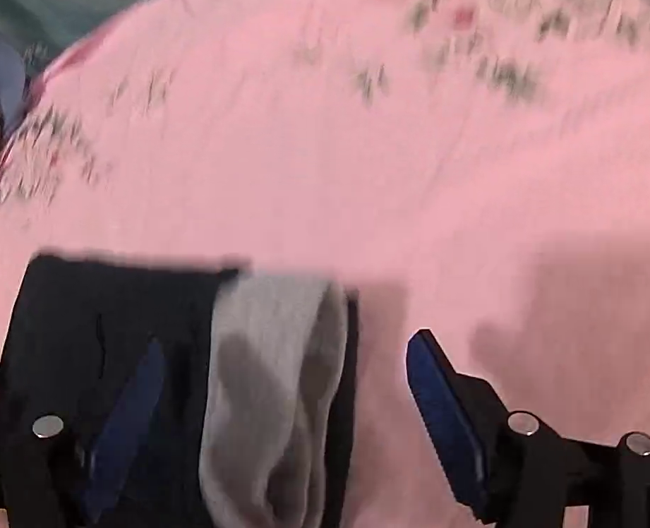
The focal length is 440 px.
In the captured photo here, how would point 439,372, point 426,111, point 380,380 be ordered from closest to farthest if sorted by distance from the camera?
point 439,372, point 380,380, point 426,111

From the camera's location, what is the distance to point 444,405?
0.09 meters

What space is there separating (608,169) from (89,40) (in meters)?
0.67

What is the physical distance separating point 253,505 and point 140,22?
61.7 cm

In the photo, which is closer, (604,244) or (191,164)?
(604,244)

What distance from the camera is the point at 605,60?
0.24 m

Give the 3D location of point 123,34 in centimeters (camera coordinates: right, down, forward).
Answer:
(-29.0, -33.1, 51.7)

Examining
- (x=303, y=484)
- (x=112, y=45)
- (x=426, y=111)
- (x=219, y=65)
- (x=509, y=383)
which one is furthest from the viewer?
(x=112, y=45)

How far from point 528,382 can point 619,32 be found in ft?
0.90

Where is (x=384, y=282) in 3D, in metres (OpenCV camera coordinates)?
(0.031, 0.009, 0.223)

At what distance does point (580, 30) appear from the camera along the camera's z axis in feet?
0.85

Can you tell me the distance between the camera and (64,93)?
49.5 centimetres

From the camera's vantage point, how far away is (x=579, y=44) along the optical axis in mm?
253

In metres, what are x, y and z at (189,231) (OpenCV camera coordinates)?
(-0.096, -0.023, 0.299)

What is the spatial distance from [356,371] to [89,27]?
679mm

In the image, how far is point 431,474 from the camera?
0.16 meters

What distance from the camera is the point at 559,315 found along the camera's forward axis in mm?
178

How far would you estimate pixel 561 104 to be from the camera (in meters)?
0.24

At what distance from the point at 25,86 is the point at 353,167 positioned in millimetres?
550

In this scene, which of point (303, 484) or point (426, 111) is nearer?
point (303, 484)

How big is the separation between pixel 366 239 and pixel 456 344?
0.264 ft

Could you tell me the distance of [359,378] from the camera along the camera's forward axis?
199 millimetres

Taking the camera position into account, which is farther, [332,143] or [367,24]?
[367,24]
